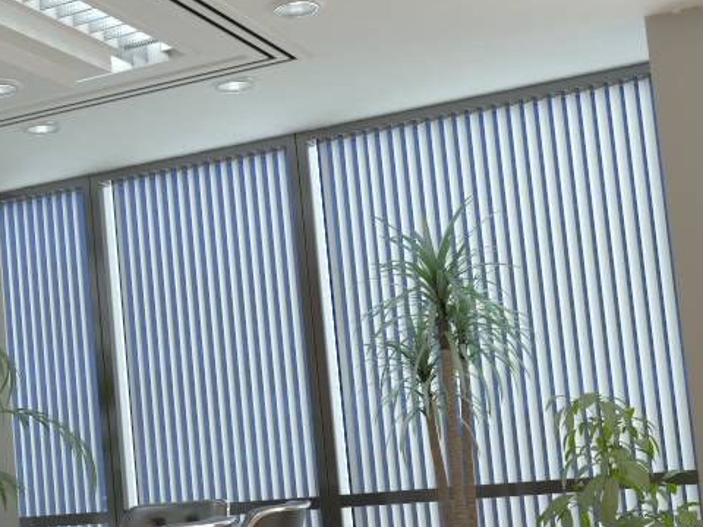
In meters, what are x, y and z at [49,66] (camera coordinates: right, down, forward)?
(-1.38, -0.90, 5.85)

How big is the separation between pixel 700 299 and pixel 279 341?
2833 mm

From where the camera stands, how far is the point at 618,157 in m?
7.54

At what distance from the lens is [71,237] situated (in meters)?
8.83

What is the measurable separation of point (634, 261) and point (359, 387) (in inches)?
70.3

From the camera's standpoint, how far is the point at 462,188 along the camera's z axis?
7874 mm

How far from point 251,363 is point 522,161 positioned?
6.90 ft

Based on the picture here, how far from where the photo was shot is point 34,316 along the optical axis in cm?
880

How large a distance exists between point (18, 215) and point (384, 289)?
2802 millimetres

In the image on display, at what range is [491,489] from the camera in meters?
7.50

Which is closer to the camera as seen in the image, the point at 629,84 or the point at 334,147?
the point at 629,84

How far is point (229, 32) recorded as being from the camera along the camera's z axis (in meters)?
6.06

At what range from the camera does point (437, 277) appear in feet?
22.1

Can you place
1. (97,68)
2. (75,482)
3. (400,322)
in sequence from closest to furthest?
(97,68) → (400,322) → (75,482)

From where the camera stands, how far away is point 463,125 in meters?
7.85

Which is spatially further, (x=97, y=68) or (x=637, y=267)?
(x=637, y=267)

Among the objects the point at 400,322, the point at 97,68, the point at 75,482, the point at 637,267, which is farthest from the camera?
the point at 75,482

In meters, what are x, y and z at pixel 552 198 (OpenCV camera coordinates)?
(1.15, -0.37, 7.63)

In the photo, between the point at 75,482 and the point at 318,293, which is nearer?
the point at 318,293

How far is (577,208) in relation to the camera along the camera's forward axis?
762cm

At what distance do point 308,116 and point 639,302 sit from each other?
2.19 m

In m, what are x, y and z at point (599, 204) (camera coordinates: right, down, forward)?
(1.40, -0.33, 7.52)

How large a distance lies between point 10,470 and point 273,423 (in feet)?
6.16
